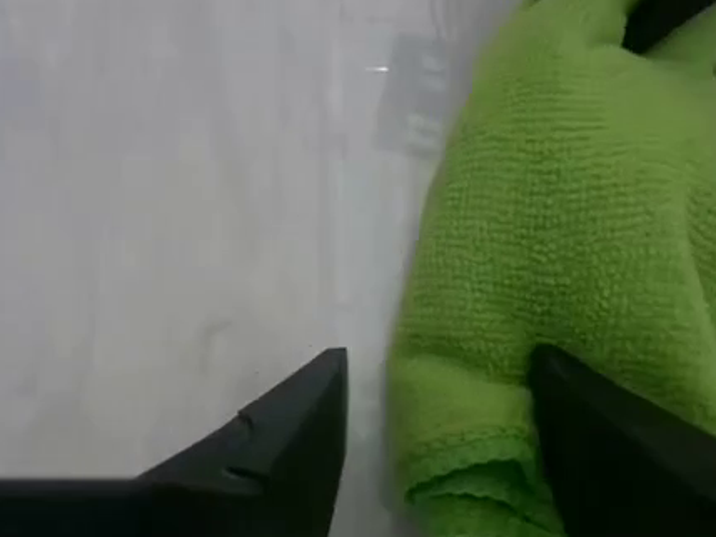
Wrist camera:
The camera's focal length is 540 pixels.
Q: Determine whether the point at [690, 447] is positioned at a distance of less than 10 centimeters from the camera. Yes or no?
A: Yes.
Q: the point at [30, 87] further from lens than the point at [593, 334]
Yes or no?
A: Yes.
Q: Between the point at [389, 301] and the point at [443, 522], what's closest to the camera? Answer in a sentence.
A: Comparing the point at [389, 301] with the point at [443, 522], the nearer to the camera is the point at [443, 522].
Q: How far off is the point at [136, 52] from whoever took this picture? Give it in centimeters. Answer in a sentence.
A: From the lens, the point at [136, 52] is about 14.3 centimeters away.
